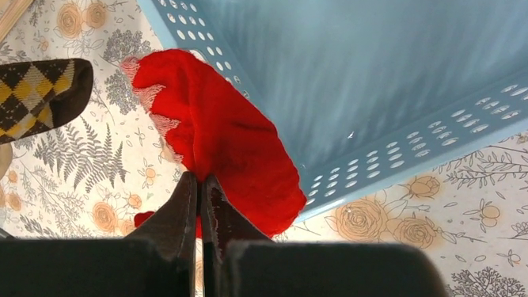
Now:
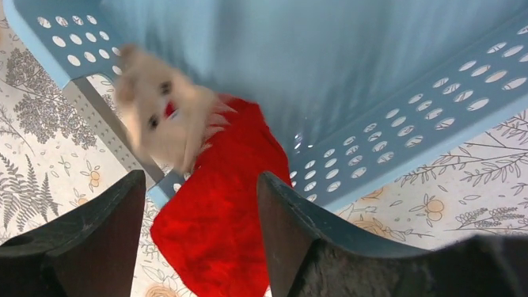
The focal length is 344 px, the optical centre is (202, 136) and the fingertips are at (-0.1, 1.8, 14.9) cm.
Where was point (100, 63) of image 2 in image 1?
[198, 42]
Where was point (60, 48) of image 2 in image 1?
[172, 23]
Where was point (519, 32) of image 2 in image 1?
out of view
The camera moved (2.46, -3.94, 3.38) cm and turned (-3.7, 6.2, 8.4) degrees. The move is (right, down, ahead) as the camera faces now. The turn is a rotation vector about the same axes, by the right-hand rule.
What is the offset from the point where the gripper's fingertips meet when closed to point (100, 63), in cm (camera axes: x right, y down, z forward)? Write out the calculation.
Match in image 1: (198, 42)
Lens distortion: small
Corrected for the turn = (198, 42) rotated by (3.7, -6.2, -8.4) degrees = (144, 21)
Disparity in x = 144 − 100 = 44 px
Pixels from centre = 144 − 202 = -58 px
Depth = (focal length × move right − pixels from centre × move ahead) ÷ disparity = (344 × 2.46 − (-58) × 3.38) ÷ 44 = (846.24 − (-196.04)) ÷ 44 = 1042.28 ÷ 44 = 23.7 cm
Right of the camera = (x − centre x) × depth ÷ focal length = (100 − 202) × 23.7 ÷ 344 = -7.0 cm
Down from the camera = (y − centre y) × depth ÷ focal length = (63 − 136) × 23.7 ÷ 344 = -5.0 cm
From the fingertips = (right, down, depth) − fingertips = (-7.0, -5.0, 23.7) − (-0.1, 1.8, 14.9) = (-6.9, -6.8, 8.8) cm
Would closing now pinch that exact spot? no
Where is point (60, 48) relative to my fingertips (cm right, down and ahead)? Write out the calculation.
Match in image 1: (172, 23)
Lens distortion: small
Corrected for the turn = (172, 23) rotated by (3.7, -6.2, -8.4) degrees = (114, 4)
Disparity in x = 114 − 60 = 54 px
Pixels from centre = 114 − 202 = -88 px
Depth = (focal length × move right − pixels from centre × move ahead) ÷ disparity = (344 × 2.46 − (-88) × 3.38) ÷ 54 = (846.24 − (-297.44)) ÷ 54 = 1143.68 ÷ 54 = 21.2 cm
Right of the camera = (x − centre x) × depth ÷ focal length = (60 − 202) × 21.2 ÷ 344 = -8.8 cm
Down from the camera = (y − centre y) × depth ÷ focal length = (48 − 136) × 21.2 ÷ 344 = -5.4 cm
From the fingertips = (right, down, depth) − fingertips = (-8.8, -5.4, 21.2) − (-0.1, 1.8, 14.9) = (-8.7, -7.2, 6.3) cm
Would closing now pinch that exact spot? no
